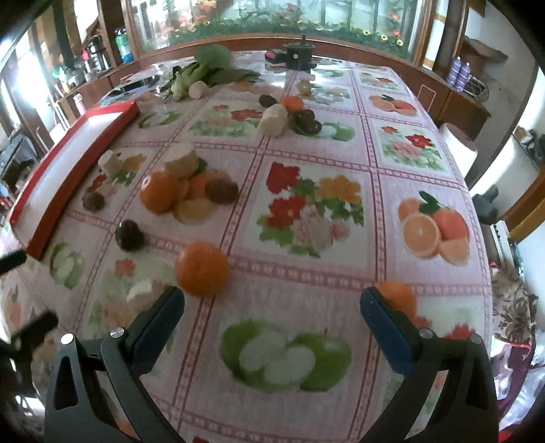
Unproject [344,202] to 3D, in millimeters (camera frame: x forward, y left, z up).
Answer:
(173, -64, 22)

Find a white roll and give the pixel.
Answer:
(458,143)

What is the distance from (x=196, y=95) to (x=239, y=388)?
0.374 m

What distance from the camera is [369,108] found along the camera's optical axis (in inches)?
10.21

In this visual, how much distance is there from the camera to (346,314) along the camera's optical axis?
0.127 metres

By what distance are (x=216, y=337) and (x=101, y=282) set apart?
117mm

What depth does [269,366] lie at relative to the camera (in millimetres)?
112

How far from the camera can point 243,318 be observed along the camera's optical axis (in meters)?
0.129

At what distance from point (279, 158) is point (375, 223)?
112 millimetres

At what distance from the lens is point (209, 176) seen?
0.630 ft

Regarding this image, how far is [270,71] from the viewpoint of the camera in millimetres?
351

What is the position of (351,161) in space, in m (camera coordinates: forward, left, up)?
(0.199, -0.084, 0.068)

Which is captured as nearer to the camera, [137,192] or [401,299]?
[401,299]

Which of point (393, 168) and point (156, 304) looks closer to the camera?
point (156, 304)

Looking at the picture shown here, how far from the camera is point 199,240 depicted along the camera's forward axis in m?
0.158

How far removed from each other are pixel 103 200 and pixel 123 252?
0.248 ft

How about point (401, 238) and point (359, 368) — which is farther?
point (401, 238)

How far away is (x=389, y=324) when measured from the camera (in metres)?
0.073
